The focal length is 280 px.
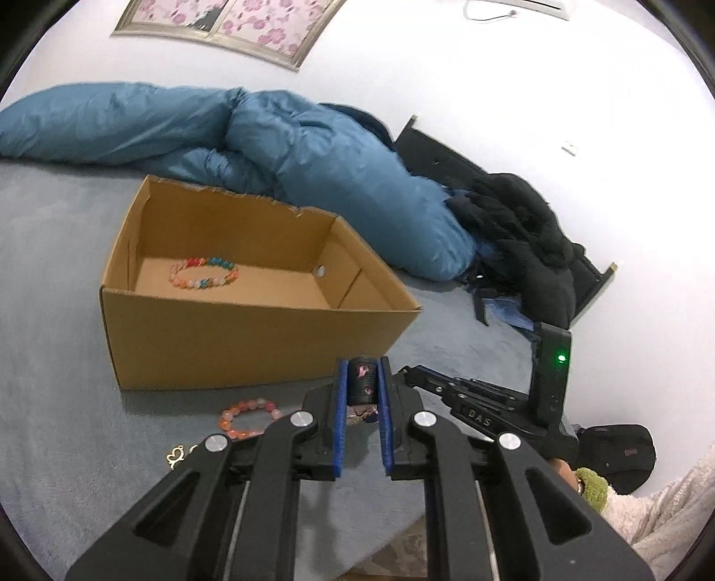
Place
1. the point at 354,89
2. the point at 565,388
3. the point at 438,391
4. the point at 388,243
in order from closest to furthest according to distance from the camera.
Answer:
the point at 565,388
the point at 438,391
the point at 388,243
the point at 354,89

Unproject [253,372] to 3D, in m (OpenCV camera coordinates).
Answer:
(-0.095, 0.066, 0.233)

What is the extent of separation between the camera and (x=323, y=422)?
0.08 meters

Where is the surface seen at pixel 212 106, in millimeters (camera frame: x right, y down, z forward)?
(-336, -449, 449)

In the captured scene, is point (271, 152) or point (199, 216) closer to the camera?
point (199, 216)

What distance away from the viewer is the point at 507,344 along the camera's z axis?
693 mm

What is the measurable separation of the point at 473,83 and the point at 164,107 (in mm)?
1633

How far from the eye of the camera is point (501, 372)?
1.795 feet

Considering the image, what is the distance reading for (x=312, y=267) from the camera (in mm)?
467

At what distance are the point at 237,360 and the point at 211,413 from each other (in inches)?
2.26

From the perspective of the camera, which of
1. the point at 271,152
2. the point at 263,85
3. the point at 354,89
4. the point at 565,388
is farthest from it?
the point at 354,89

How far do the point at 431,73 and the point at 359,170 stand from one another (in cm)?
162.7

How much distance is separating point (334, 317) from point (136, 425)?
0.648 ft

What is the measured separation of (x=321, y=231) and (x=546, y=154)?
1274mm

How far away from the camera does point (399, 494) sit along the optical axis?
222 millimetres

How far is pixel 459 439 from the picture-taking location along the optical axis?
66 millimetres

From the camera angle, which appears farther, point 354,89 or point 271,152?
point 354,89

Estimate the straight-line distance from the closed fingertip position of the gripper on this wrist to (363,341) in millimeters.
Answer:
156

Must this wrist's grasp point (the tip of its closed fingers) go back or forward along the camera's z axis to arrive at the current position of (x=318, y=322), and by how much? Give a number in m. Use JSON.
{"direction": "forward", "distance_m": 0.093}

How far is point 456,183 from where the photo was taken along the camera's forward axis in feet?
3.63

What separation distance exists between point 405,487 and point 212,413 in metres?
0.20

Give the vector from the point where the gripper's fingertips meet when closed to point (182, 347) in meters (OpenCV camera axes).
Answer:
(-0.128, 0.000, 0.039)

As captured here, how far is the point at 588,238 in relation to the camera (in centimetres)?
88.0

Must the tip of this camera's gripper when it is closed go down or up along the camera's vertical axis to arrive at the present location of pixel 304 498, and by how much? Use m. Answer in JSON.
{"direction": "down", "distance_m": 0.129}

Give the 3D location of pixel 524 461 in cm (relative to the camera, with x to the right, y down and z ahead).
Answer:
(4.4, 4.2, 5.4)

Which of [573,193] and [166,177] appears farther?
[573,193]

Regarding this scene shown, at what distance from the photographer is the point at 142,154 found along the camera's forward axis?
410 mm
